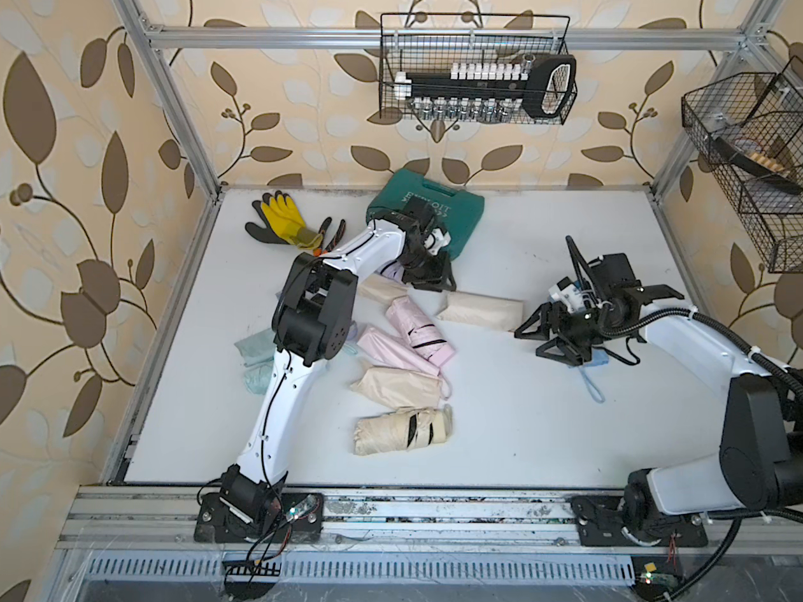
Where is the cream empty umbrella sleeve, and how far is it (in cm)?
(401, 384), 88.2 cm
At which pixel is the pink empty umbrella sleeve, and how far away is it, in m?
(382, 350), 0.907 m
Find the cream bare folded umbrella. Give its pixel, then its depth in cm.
(404, 427), 80.9 cm
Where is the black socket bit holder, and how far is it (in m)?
(547, 85), 0.853 m
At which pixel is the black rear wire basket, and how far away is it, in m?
(453, 68), 0.823 m
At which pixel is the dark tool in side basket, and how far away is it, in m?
(749, 167), 0.755 m
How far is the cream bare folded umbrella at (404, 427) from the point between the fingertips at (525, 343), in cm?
26.4
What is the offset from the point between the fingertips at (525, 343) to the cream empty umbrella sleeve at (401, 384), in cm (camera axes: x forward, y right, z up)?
2.2, -22.8, -8.2
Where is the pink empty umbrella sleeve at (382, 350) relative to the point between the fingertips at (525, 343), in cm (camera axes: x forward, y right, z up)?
4.7, -26.5, -2.4
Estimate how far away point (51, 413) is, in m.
0.719
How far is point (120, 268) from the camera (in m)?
0.887
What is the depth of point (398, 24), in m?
0.927
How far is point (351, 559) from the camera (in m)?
0.724
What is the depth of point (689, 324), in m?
0.569
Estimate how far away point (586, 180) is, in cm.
125.2
